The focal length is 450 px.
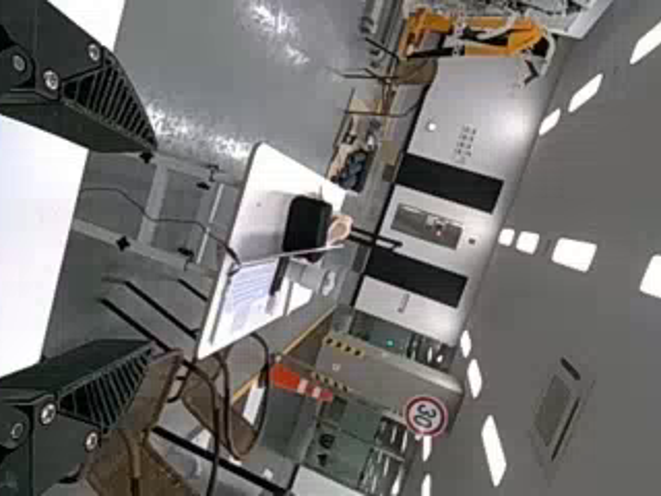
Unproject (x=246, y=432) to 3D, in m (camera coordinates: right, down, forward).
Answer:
(-0.397, 0.874, 2.090)

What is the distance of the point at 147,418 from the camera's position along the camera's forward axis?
1615 mm

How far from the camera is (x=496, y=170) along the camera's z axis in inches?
362.92

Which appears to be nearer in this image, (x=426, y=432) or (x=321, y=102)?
(x=321, y=102)

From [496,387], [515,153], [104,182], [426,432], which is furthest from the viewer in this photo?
[515,153]

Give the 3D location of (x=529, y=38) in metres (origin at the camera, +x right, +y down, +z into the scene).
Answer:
(2.401, -2.541, 5.481)

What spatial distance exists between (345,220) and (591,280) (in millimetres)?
3278

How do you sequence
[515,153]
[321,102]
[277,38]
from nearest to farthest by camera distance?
[277,38] → [321,102] → [515,153]

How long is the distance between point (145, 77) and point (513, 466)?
15.453 ft

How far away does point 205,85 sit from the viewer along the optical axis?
2061 mm

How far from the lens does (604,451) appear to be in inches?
120.73

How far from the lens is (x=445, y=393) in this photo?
25.701 ft

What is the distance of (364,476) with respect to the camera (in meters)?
9.641

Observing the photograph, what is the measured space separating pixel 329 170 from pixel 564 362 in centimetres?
288.8

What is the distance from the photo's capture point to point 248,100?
8.275 ft

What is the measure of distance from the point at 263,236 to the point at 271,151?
0.267 m

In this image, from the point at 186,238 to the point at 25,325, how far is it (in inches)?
73.00

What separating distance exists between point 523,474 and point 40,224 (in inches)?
187.96

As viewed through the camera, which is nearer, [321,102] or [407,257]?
[321,102]

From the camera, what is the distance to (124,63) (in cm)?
153.7

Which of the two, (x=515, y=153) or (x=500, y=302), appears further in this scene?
(x=515, y=153)

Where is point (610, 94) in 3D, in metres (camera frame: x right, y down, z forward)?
(3.506, -1.938, 5.743)

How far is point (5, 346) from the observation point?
1.567 feet
